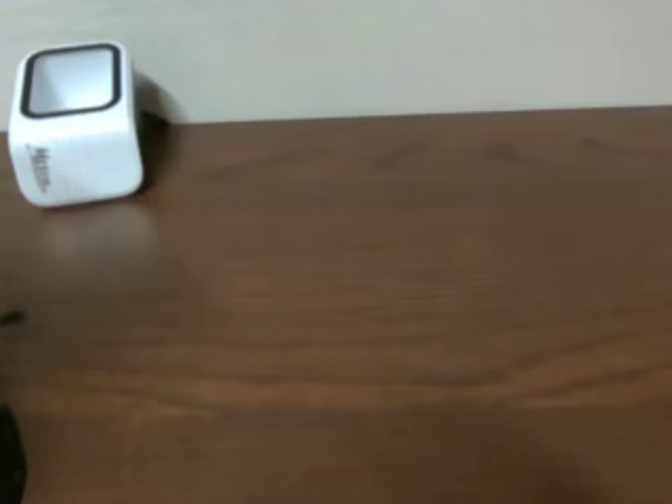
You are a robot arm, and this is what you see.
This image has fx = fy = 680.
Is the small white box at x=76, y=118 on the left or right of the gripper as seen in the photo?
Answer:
Left
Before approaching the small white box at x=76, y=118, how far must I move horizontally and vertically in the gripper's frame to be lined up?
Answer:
0.19 m left / 0.07 m down
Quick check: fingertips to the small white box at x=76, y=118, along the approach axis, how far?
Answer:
Approximately 0.38 m
